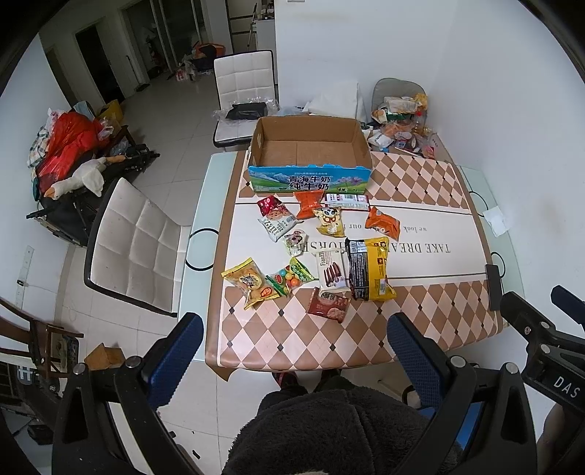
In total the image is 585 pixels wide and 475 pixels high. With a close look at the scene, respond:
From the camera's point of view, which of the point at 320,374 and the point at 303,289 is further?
the point at 320,374

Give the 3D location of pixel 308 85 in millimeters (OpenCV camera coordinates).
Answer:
(90, -1011, 1128)

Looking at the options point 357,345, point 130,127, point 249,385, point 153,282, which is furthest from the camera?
point 130,127

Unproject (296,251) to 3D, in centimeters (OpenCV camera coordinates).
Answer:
(0.5, 0.8, 58.2)

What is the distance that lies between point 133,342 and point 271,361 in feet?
4.09

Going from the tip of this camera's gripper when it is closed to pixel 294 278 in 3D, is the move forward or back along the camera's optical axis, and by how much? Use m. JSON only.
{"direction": "forward", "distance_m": 0.398}

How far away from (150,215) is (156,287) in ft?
0.90

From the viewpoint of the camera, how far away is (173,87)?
2.55 metres

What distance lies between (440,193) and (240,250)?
706 millimetres

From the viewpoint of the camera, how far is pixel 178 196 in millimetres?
1570

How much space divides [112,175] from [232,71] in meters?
1.26

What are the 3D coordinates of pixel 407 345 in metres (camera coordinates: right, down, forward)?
(0.053, 0.045, 0.089)

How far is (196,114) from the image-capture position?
6.815 ft

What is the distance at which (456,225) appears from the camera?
0.62m

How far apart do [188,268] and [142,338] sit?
3.374 ft

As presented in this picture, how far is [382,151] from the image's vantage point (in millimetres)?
1136

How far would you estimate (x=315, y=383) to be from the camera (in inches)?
41.41

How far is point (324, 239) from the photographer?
0.60 meters

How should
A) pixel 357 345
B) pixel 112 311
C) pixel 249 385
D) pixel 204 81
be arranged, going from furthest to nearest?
pixel 204 81
pixel 112 311
pixel 249 385
pixel 357 345

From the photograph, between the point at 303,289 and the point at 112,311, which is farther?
the point at 112,311

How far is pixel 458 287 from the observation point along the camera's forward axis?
0.53 metres

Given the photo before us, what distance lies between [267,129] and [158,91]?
3599mm

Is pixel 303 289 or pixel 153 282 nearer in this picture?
pixel 303 289

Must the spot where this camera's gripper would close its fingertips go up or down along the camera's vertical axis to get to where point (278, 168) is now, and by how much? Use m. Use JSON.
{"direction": "up", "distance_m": 0.242}

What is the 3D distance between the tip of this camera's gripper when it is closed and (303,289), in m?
0.42

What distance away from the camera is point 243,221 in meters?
0.62

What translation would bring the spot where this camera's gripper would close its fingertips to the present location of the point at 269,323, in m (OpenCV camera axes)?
(-0.059, 0.143, 0.380)
